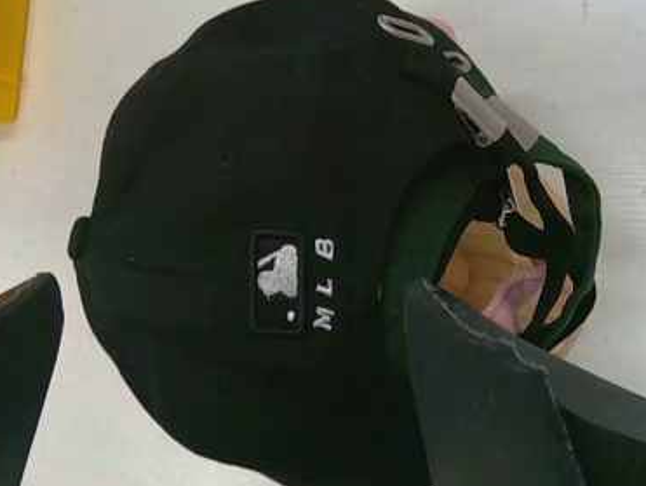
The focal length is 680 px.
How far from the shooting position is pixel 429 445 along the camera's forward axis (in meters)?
0.134

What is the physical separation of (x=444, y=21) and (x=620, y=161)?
140 millimetres

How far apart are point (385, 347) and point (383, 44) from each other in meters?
0.093

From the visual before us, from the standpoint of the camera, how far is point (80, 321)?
0.573 metres

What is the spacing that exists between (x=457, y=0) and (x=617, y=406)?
398 millimetres

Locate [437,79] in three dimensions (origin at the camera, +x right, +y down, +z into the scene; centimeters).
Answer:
(3.4, -4.9, 20.5)

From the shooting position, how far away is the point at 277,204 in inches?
7.86

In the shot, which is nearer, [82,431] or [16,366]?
[16,366]

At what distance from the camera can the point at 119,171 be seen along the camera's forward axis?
0.751 feet

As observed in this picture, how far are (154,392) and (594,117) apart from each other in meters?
0.292

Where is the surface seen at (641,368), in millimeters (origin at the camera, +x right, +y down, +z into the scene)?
(166, 65, 373)

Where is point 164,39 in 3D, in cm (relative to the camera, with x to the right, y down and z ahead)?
(-13.3, -17.1, 55.6)

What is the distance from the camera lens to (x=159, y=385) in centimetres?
22.6

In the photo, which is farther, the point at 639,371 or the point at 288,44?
the point at 639,371

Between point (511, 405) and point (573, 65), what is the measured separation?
355 mm

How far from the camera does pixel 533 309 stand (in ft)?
0.752

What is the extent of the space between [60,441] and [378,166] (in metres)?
0.486

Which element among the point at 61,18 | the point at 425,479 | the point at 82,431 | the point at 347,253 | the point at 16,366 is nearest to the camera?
the point at 16,366

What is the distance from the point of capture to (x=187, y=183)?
0.688 feet

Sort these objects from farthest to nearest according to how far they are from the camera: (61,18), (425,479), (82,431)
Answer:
(61,18), (82,431), (425,479)

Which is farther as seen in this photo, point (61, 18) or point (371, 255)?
point (61, 18)

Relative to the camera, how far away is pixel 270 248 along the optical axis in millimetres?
199

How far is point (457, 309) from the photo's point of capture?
12.5cm
